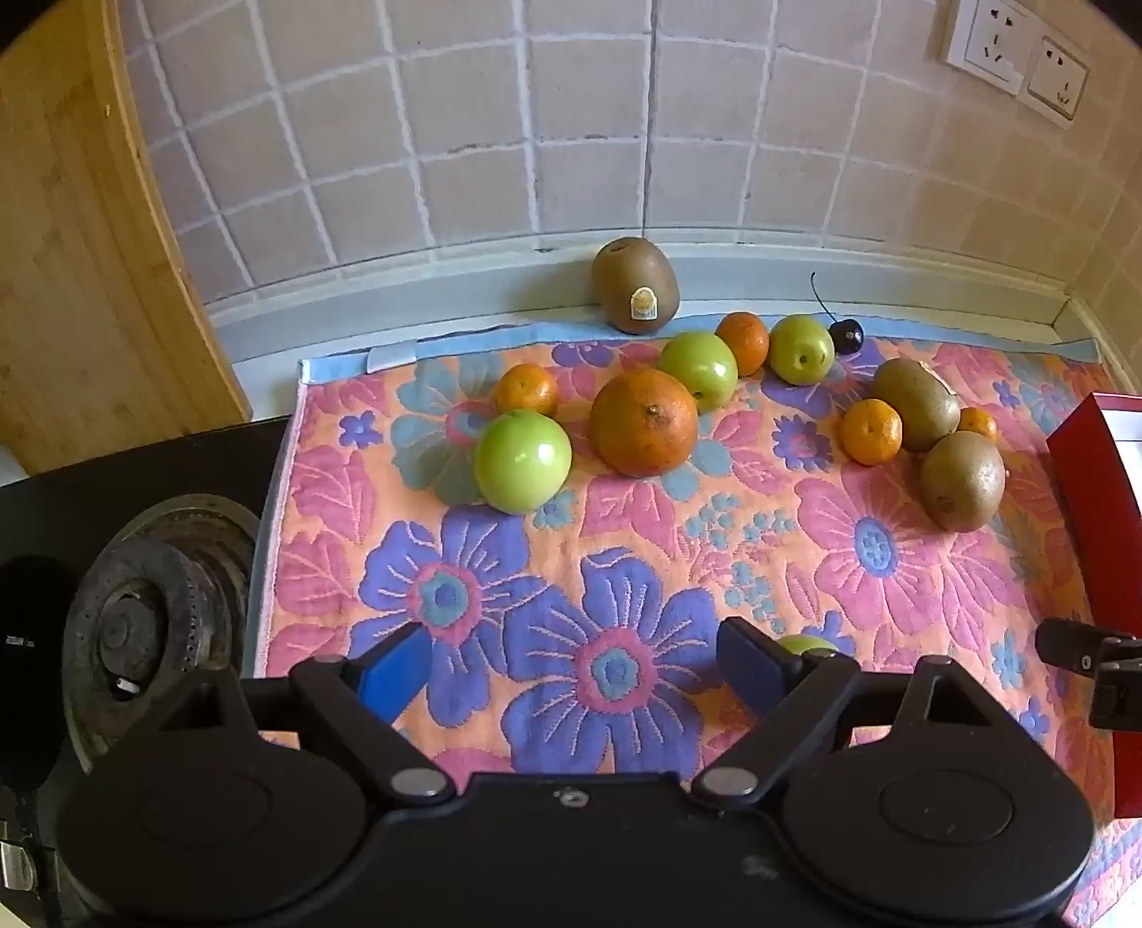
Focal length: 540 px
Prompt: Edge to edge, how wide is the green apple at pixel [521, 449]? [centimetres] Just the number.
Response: 4.8

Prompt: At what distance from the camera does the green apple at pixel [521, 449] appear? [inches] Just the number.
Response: 10.4

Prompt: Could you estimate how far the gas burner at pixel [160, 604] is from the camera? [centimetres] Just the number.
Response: 22.7

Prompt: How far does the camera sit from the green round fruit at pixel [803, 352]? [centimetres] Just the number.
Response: 31.0

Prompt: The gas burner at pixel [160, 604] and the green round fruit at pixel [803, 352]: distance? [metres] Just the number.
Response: 0.415

